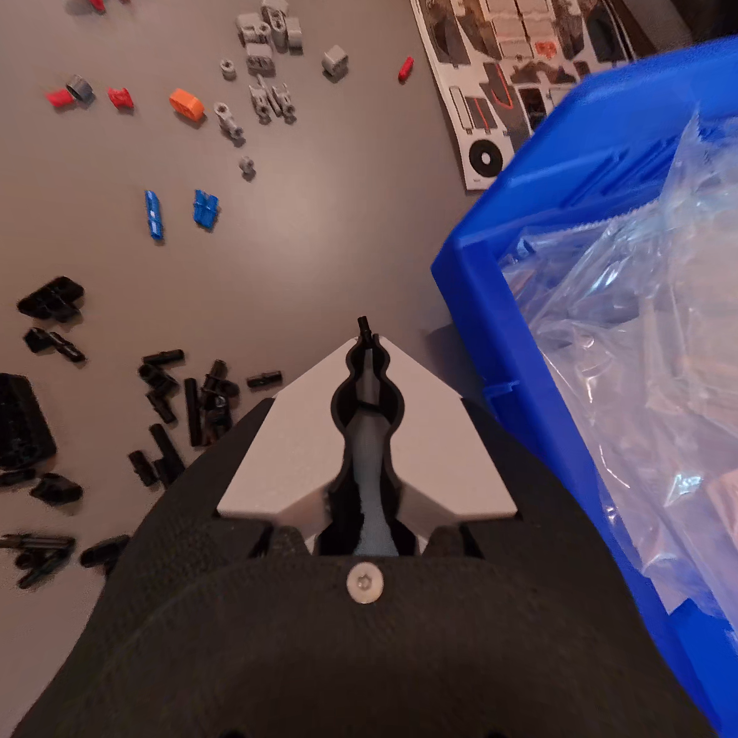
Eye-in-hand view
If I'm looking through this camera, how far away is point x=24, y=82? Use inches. 6.2
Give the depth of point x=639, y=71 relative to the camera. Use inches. 3.1
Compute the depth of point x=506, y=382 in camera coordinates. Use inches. 4.8
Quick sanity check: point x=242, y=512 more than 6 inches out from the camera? No
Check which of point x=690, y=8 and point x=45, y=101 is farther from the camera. point x=690, y=8
